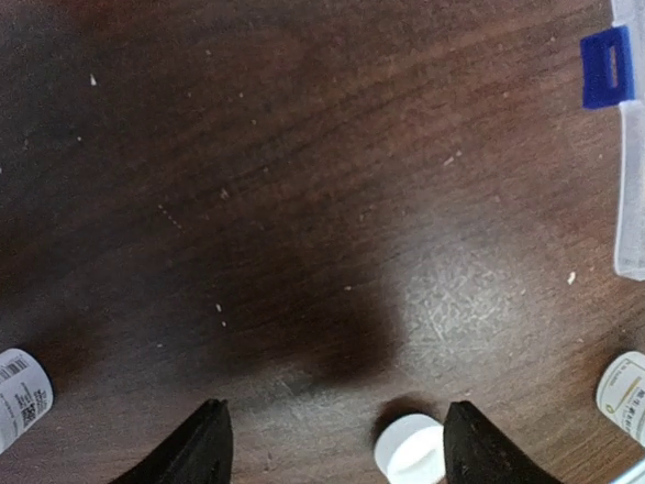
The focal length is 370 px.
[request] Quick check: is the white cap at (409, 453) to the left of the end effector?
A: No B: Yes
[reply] A: No
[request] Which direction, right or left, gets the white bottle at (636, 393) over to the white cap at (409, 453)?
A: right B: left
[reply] B: left
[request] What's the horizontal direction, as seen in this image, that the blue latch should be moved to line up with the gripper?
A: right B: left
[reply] B: left
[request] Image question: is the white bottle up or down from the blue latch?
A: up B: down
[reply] B: down
